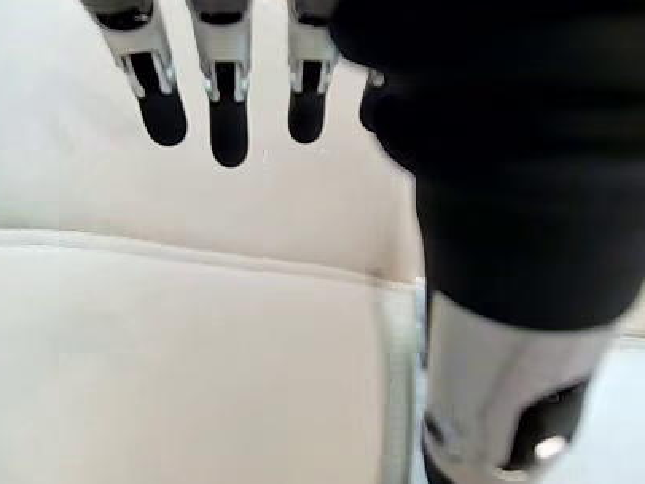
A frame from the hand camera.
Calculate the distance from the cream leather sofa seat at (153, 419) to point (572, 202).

Just about 22.9 cm.

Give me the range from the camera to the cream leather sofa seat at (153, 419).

The camera is 23.3 cm from the cream leather sofa seat at (153, 419).

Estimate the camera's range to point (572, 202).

Close to 5.8 cm.

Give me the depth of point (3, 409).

Close to 20.9 cm.

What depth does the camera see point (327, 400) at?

Roughly 32.1 cm from the viewpoint.

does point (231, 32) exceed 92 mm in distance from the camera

Yes.

